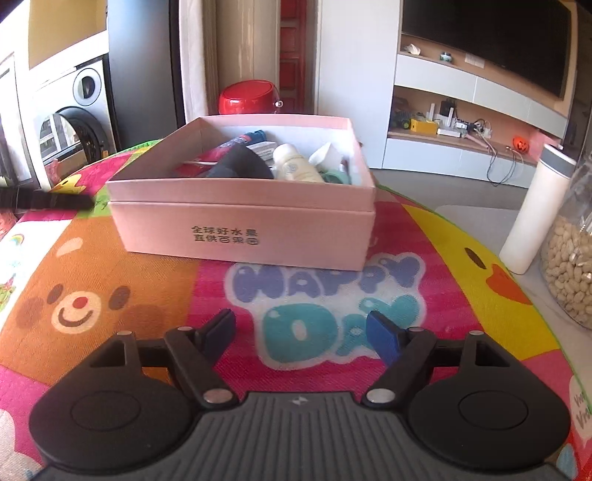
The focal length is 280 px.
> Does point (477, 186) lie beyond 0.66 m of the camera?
yes
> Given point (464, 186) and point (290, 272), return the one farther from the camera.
point (464, 186)
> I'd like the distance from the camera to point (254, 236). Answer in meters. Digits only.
0.185
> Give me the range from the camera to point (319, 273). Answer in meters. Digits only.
0.199
